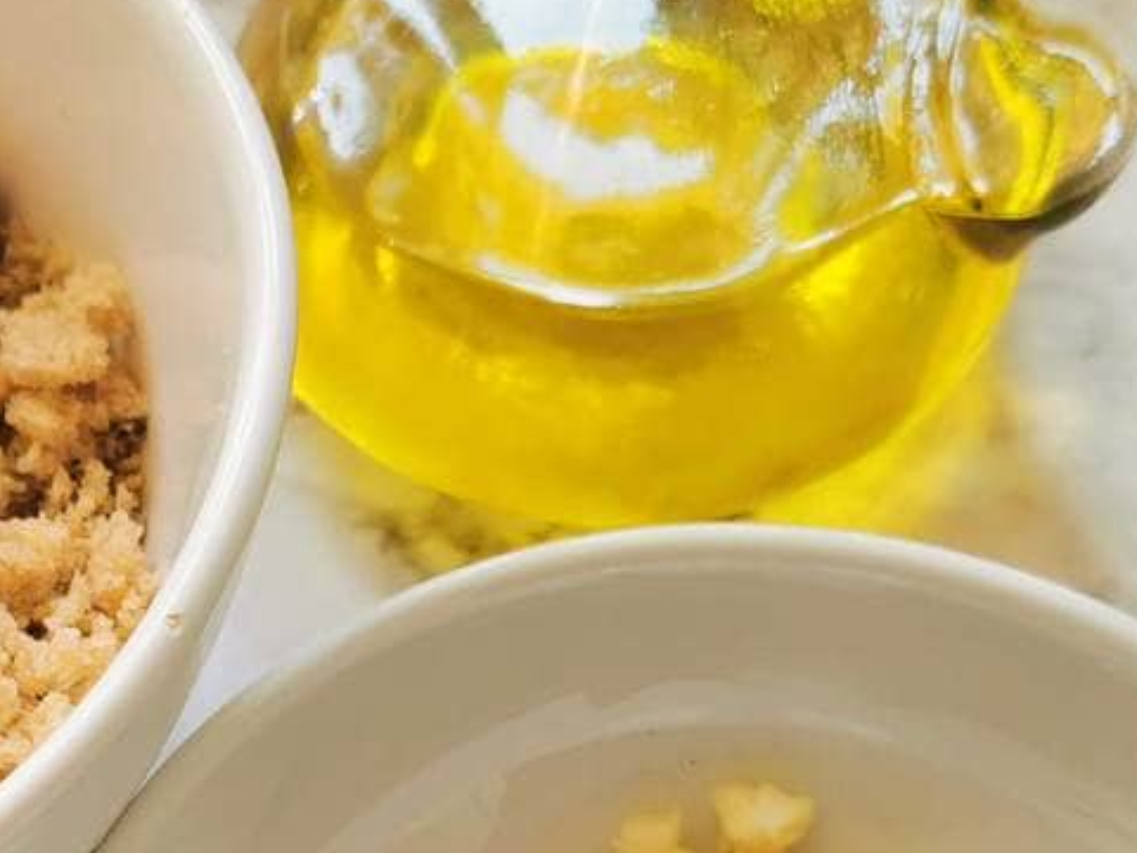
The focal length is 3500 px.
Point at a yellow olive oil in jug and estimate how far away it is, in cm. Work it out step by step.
Location: (657, 190)
Edges: (299, 216), (1119, 155)
Apparent span = √((1119 − 299)² + (216 − 155)²) = 822 px
Physical span ≈ 7.8 cm
Distance from the camera = focal length × physical span / apparent span = 3500 × 7.8 / 822 = 33.2 cm
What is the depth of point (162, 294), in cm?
31.6
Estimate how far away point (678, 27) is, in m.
0.34
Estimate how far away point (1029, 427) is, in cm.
36.0
